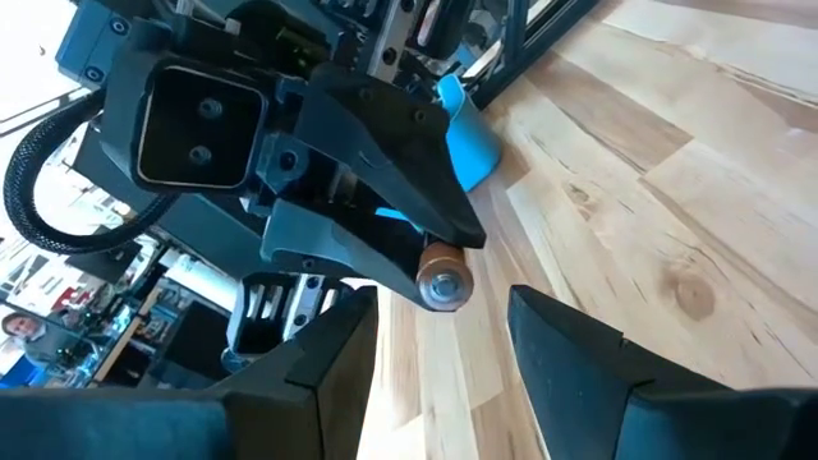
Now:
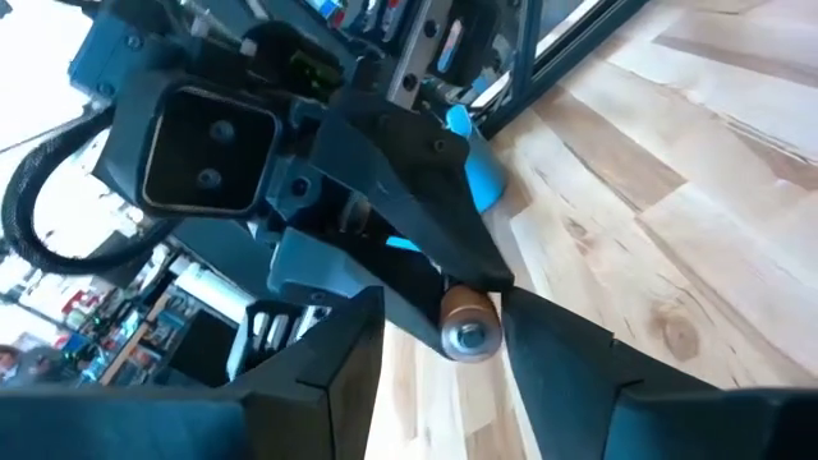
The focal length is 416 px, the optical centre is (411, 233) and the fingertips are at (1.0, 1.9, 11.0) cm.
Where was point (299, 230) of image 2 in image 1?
[289, 201]
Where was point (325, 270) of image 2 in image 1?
[314, 238]
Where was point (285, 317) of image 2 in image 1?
[280, 288]
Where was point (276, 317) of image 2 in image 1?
[271, 288]
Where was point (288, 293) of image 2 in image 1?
[279, 260]
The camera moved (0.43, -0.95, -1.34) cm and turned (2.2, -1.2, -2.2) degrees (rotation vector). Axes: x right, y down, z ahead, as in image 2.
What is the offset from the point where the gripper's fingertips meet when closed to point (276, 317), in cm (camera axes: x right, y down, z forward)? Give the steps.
In image 1: (271, 288)
Lens distortion: small
Without the rotation = (271, 288) rotated by (-2.2, 1.2, 2.2) degrees = (278, 299)
Parallax in y = 299 - 317 = -18 px
Pixels from centre = 299 - 233 = 66 px
Depth = (focal length × move down - pixels from centre × move ahead) / parallax = (416 × (-0.95) - 66 × (-1.34)) / (-18) = (-395.2 - (-88.44)) / (-18) = -306.76 / (-18) = 17.0 cm
Right of the camera = (x - centre x) × depth / focal length = (276 - 411) × 17.0 / 416 = -5.5 cm
Down from the camera = (y - centre y) × depth / focal length = (317 - 233) × 17.0 / 416 = 3.4 cm
Offset = (right, down, depth) - fingertips = (-5.5, 3.4, 17.0) - (1.0, 1.9, 11.0) = (-6.5, 1.5, 6.0) cm
Between the fingers? no
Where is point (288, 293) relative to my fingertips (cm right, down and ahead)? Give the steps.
In image 1: (279, 260)
Lens distortion: small
Without the rotation = (279, 260) rotated by (-2.2, 1.2, 2.2) degrees = (287, 271)
Parallax in y = 271 - 293 = -22 px
Pixels from centre = 271 - 233 = 38 px
Depth = (focal length × move down - pixels from centre × move ahead) / parallax = (416 × (-0.95) - 38 × (-1.34)) / (-22) = (-395.2 - (-50.92)) / (-22) = -344.28 / (-22) = 15.6 cm
Right of the camera = (x - centre x) × depth / focal length = (288 - 411) × 15.6 / 416 = -4.6 cm
Down from the camera = (y - centre y) × depth / focal length = (293 - 233) × 15.6 / 416 = 2.2 cm
Offset = (right, down, depth) - fingertips = (-4.6, 2.2, 15.6) - (1.0, 1.9, 11.0) = (-5.6, 0.3, 4.6) cm
Between the fingers? no
